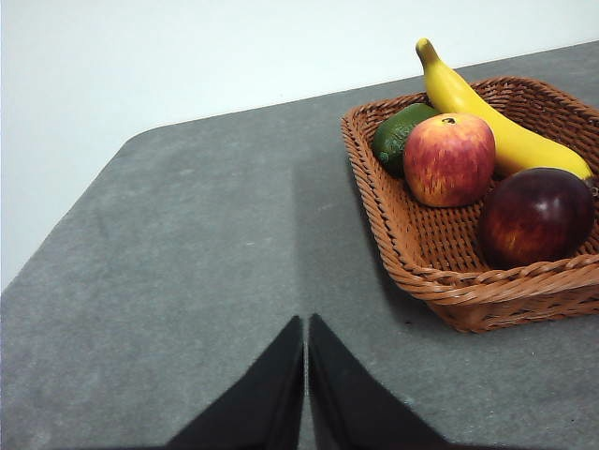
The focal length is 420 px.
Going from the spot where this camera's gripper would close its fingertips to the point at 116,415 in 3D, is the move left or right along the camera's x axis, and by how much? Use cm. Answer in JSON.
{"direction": "left", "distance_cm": 11.2}

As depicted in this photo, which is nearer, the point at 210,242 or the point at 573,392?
the point at 573,392

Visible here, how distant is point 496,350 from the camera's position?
241 mm

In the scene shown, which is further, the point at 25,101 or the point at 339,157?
the point at 25,101

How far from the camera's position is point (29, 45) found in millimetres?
633

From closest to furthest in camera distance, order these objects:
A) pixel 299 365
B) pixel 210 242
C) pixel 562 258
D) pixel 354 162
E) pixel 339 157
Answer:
1. pixel 299 365
2. pixel 562 258
3. pixel 354 162
4. pixel 210 242
5. pixel 339 157

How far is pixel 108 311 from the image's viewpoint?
1.080 feet

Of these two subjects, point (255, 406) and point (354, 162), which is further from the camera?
point (354, 162)

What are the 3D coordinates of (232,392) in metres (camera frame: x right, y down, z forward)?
(-0.014, 0.032, 0.082)

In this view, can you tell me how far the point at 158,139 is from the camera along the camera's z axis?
66.7 centimetres

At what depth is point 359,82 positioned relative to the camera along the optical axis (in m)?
0.70

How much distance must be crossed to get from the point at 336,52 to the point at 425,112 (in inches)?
12.95

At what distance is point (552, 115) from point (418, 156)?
0.480 feet

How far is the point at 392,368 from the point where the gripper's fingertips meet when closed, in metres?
0.14

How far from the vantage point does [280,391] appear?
8.2 cm

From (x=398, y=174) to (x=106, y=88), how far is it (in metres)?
0.52

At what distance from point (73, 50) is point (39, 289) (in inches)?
17.15

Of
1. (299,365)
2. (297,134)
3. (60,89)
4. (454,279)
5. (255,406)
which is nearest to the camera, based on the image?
(255,406)

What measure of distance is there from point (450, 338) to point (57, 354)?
0.27 metres

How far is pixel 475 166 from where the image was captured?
312 mm

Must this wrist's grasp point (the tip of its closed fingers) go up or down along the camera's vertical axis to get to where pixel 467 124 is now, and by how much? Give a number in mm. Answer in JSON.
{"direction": "up", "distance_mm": 105}

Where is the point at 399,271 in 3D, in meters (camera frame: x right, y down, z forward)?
(0.047, 0.023, 0.218)

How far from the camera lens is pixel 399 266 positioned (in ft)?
0.72

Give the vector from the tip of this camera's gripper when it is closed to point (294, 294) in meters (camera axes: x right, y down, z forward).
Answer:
(-0.010, 0.021, 0.186)

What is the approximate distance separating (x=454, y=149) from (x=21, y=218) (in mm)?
786

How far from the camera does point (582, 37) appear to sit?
2.246 ft

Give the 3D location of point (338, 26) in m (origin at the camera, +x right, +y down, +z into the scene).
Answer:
(0.048, -0.301, 0.647)
